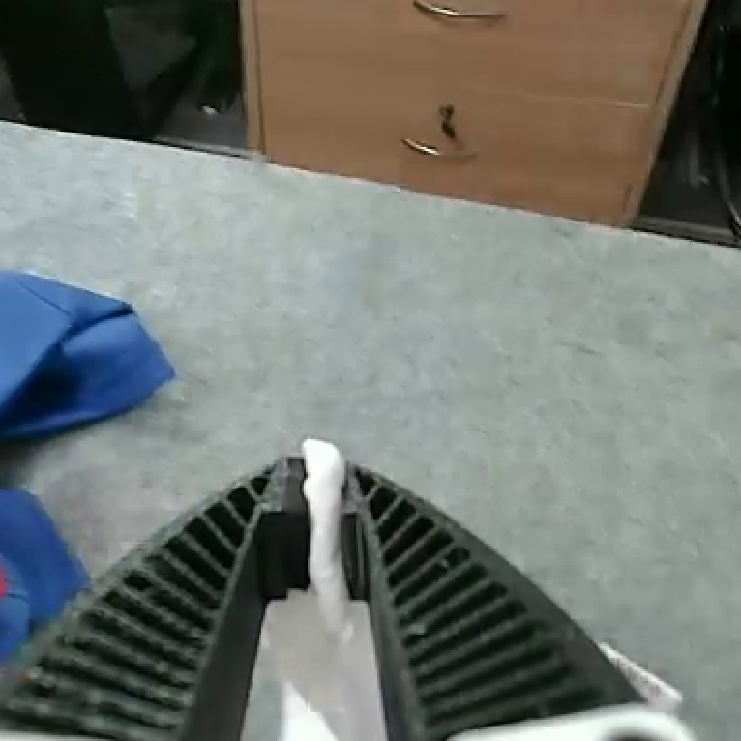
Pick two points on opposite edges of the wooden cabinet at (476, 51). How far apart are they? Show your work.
Actual size ≈ 56.1 cm
Opposite edges: (246, 51), (689, 51)
Size in pixels = 689 − 246 = 443 px
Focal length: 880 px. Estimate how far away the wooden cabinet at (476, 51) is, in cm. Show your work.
Distance from the camera = focal length × actual size / size in pixels = 880 × 56.1 / 443 = 111.4 cm
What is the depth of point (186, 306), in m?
0.352
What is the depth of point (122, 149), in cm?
42.7
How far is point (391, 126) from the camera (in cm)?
121.7
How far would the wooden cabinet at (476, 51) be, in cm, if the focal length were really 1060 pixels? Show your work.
Distance from the camera = focal length × actual size / size in pixels = 1060 × 56.1 / 443 = 134.2 cm
